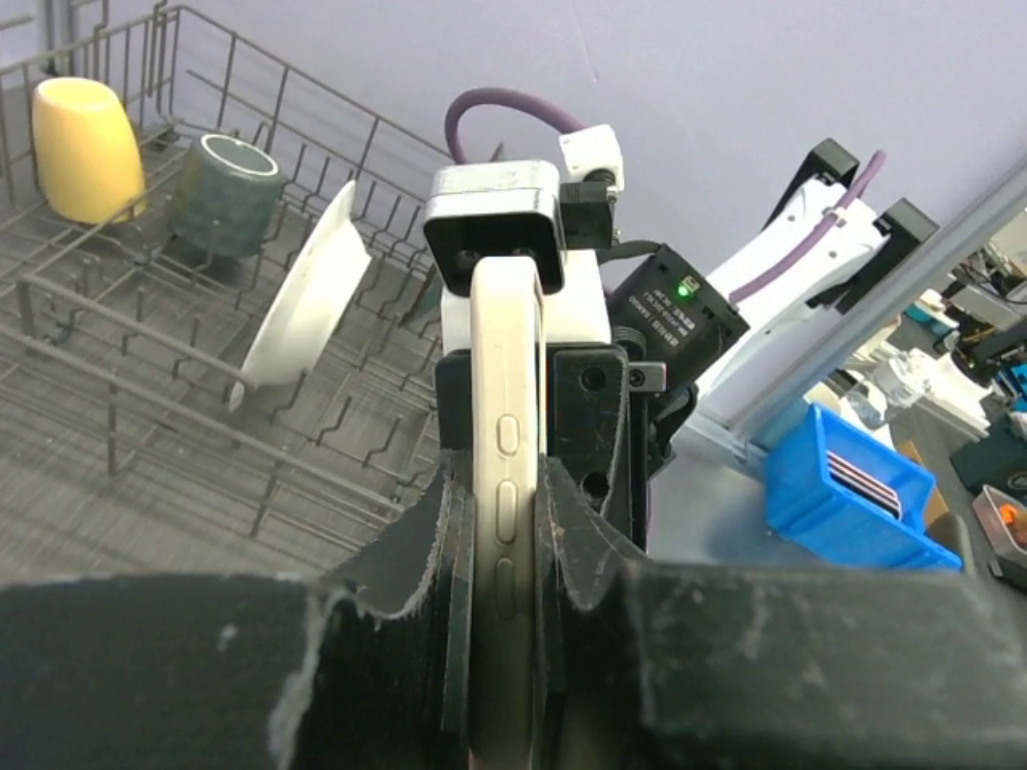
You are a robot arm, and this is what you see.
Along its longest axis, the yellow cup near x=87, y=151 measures twelve centimetres.
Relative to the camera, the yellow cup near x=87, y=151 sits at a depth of fifty-three centimetres.
